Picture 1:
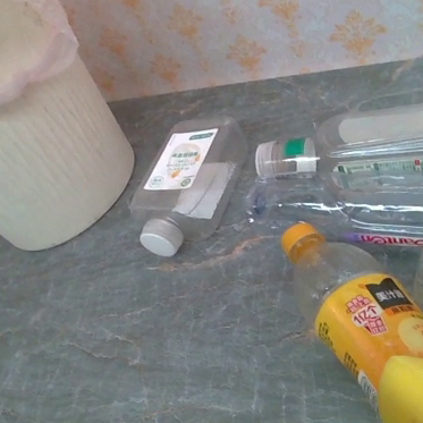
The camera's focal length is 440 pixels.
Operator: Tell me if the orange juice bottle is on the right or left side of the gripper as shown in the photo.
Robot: right
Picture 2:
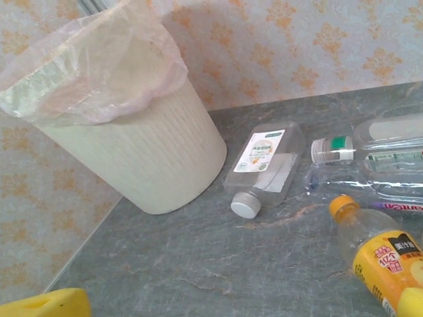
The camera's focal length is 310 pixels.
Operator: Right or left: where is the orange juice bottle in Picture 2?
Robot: right
